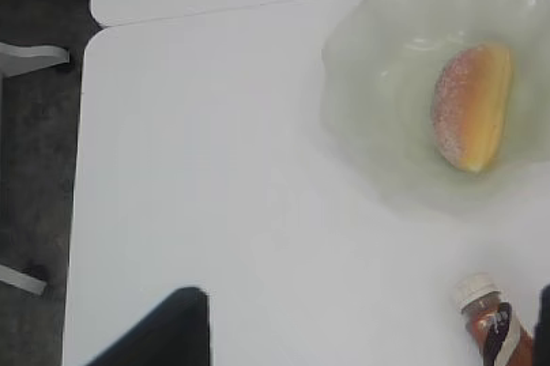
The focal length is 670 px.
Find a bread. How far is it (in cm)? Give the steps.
Pixel: (468, 110)
Edge pixels: (458, 168), (480, 45)
Apparent size = √((480 - 458)² + (168 - 45)²) = 125 px
Actual size ≈ 10.7 cm
Distance from the camera = focal length · actual size / apparent size = 670 · 10.7 / 125 = 57.4 cm
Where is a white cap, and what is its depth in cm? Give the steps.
Pixel: (477, 285)
Edge pixels: (453, 298), (492, 279)
Apparent size = √((492 - 453)² + (298 - 279)²) = 43 px
Actual size ≈ 3.3 cm
Distance from the camera = focal length · actual size / apparent size = 670 · 3.3 / 43 = 51.4 cm
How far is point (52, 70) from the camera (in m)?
1.57
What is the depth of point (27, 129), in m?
1.52
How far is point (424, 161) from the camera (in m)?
0.58
